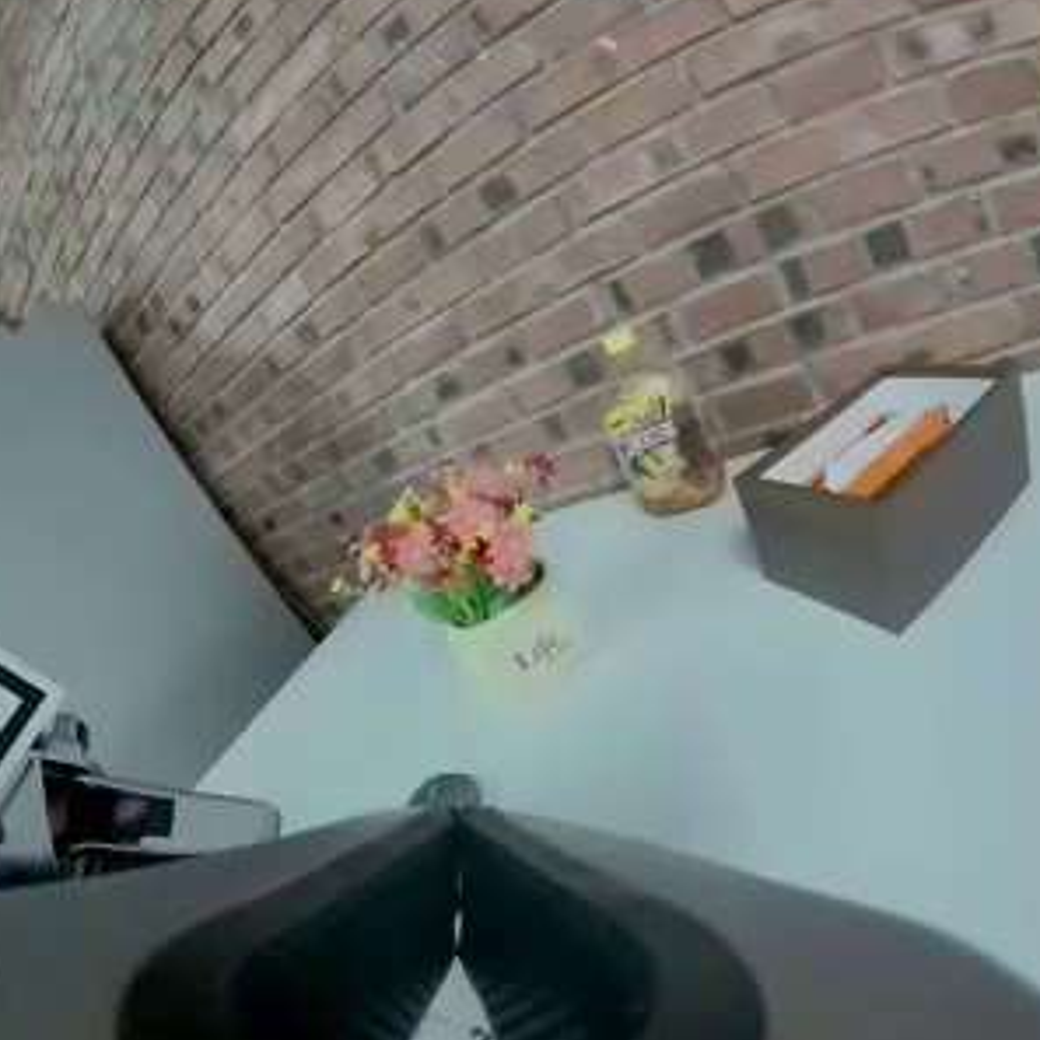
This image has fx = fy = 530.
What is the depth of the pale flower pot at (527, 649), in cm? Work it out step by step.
Actual span ~ 9.9 cm
Edge pixels: (467, 672), (573, 617)
Span in pixels = sqrt((573 - 467)**2 + (672 - 617)**2) = 119 px
Distance = focal length * actual span / span in pixels = 530 * 9.9 / 119 = 44.1 cm
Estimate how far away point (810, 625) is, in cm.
33.1
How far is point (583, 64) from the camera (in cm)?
43.2
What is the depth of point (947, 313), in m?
0.42
